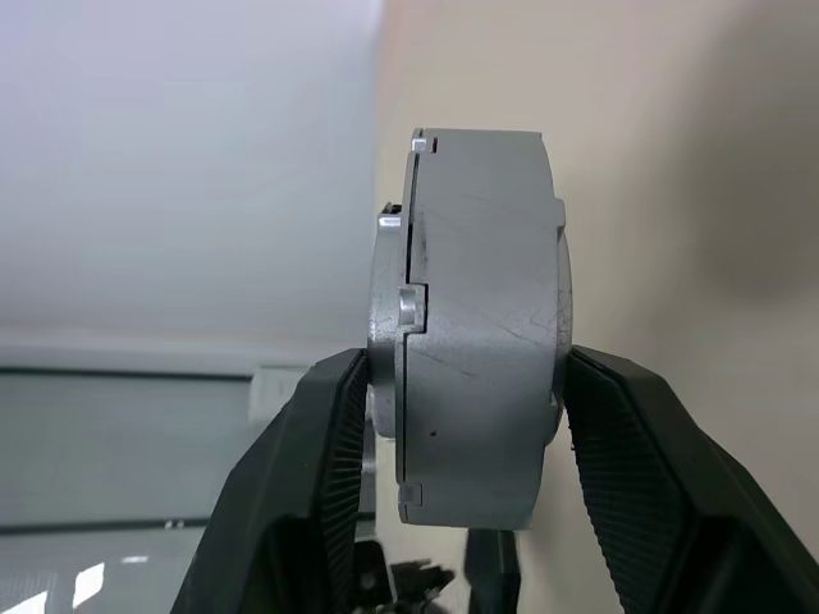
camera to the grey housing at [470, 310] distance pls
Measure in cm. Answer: Roughly 8.8 centimetres
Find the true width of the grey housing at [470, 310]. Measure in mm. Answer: Roughly 36 millimetres
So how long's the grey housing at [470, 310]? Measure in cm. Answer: Roughly 8.6 centimetres
